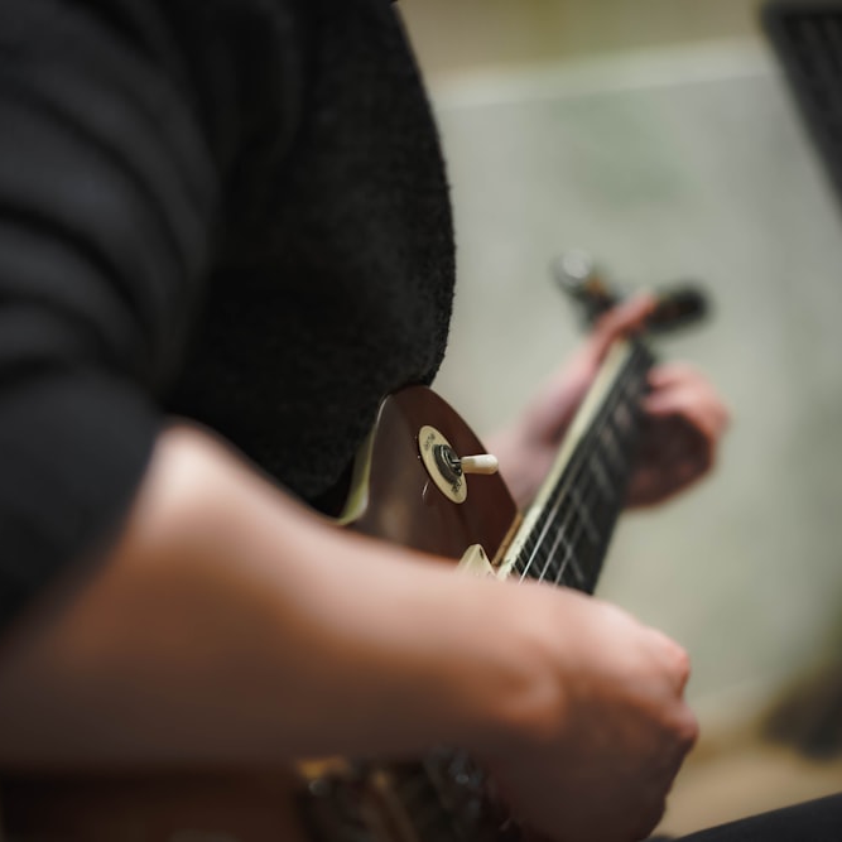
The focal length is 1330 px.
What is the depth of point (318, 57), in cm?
49.4
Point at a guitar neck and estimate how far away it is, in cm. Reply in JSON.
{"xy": [586, 479], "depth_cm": 73.0}
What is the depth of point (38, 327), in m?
0.415
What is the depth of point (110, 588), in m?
0.424
